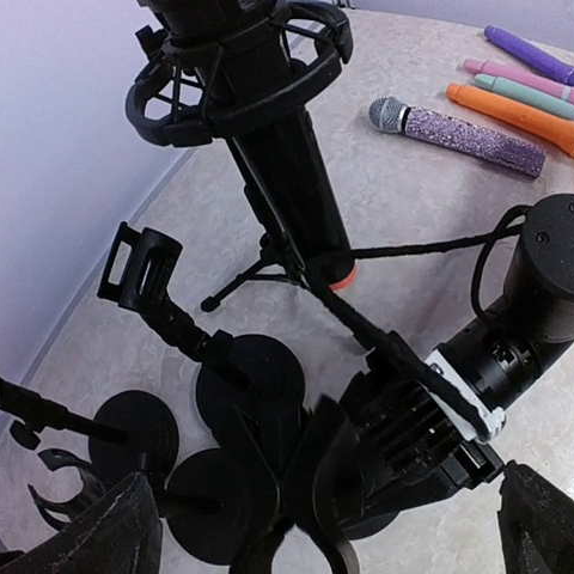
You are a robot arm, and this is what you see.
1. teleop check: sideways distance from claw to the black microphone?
Left by 3 cm.
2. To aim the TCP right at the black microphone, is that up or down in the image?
Up.
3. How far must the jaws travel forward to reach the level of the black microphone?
9 cm.
